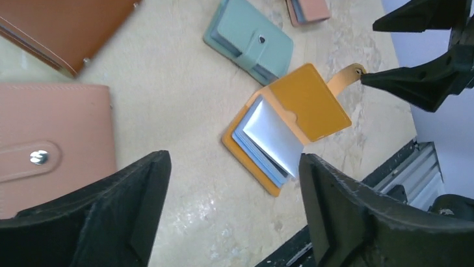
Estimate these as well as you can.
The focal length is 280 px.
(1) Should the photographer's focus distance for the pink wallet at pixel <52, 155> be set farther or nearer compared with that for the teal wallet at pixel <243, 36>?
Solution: Nearer
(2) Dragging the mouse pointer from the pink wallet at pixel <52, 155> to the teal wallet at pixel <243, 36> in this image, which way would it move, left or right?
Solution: Right
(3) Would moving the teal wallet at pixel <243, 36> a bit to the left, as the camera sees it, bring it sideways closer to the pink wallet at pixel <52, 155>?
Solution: Yes
